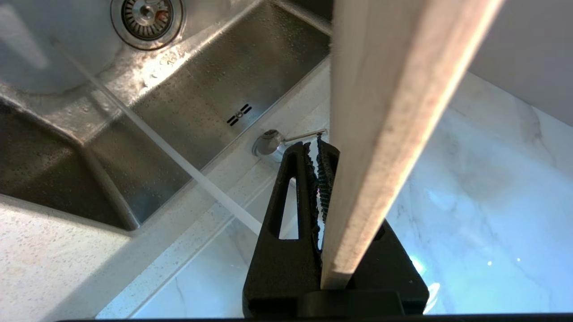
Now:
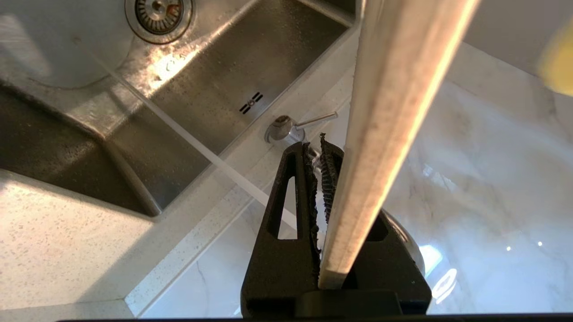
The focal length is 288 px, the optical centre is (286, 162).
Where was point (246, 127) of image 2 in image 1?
[233, 139]
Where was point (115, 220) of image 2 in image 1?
[88, 236]
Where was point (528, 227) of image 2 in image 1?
[513, 251]
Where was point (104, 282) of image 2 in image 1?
[73, 300]
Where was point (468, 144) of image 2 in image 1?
[457, 165]
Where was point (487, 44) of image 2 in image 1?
[476, 65]
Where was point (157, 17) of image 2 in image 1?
[145, 22]
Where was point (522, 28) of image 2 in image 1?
[510, 52]
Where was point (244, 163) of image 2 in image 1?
[229, 176]
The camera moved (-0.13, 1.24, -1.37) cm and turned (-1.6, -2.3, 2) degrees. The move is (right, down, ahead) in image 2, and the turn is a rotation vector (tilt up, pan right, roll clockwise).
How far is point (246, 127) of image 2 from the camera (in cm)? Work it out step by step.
In image 1: (233, 139)
Lens distortion: small
With the camera's turn undone = (233, 139) rotated by (1.6, 2.3, -2) degrees = (244, 133)
Parallax in y = 133 − 127 = 6 px, too small to triangulate
Depth by eye ≈ 50.9 cm
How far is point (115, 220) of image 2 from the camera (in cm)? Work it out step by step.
In image 1: (88, 236)
Lens distortion: small
With the camera's turn undone = (88, 236) rotated by (1.6, 2.3, -2) degrees = (108, 232)
Parallax in y = 232 − 220 = 12 px
Pixels from centre = 232 − 162 = 70 px
Depth = (focal length × move down − pixels from centre × move ahead) / parallax = (288 × 1.24 − 70 × (-1.37)) / 12 = (357.12 − (-95.9)) / 12 = 453.02 / 12 = 37.8 cm
